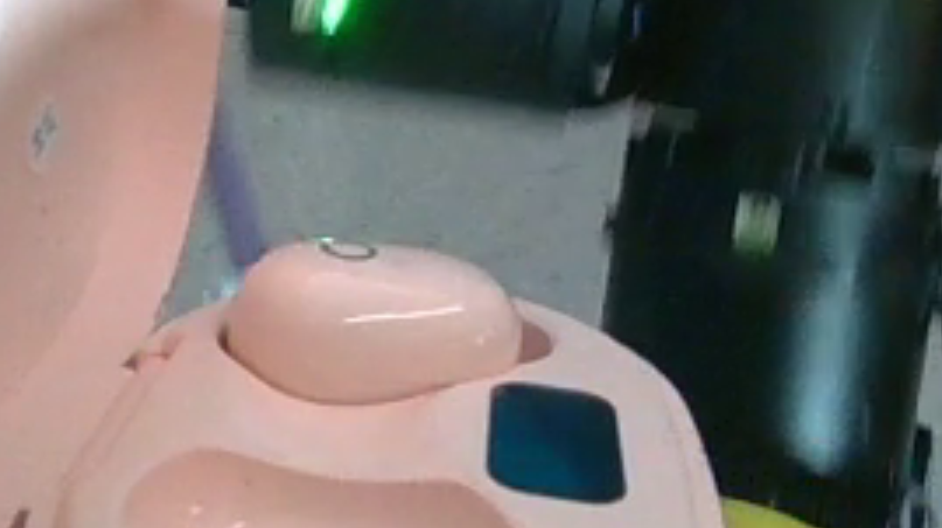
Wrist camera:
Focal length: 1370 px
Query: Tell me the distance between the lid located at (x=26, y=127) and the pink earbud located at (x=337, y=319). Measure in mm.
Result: Approximately 24 mm.
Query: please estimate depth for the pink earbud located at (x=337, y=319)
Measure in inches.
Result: It's roughly 3.5 in from the lens.
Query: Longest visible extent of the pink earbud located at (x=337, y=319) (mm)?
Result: 20 mm end to end.
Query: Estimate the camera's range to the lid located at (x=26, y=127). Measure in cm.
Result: 8.0 cm, roughly.
